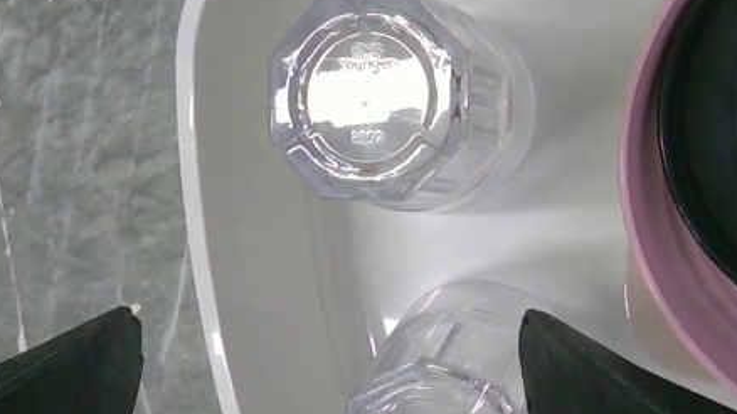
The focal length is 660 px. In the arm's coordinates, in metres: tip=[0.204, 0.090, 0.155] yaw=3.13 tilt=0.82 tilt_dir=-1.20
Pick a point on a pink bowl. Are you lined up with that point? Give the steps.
Pink bowl: at (670, 275)
Spot straight below the gripper: (473, 243)
Offset right in the image ≈ 0.074 m
Offset up in the image ≈ -0.004 m
Image right, in the arm's axes = (cos(yaw), sin(yaw)) = (cos(3.13), sin(3.13)) = (-1.000, 0.012)
Image up, in the arm's axes = (-sin(yaw), cos(yaw)) = (-0.012, -1.000)
Move = offset right · image right + offset up · image up = 0.074 · (-1.000, 0.012) + (-0.004) · (-0.012, -1.000) = (-0.074, 0.005) m
Target = tip + move = (0.204, 0.090) + (-0.074, 0.005) = (0.130, 0.095) m
Length of the move = √((-0.074)² + 0.005²) = 0.074 m
Lined up (within 0.02 m)? 0.074 ≥ 0.02, so no
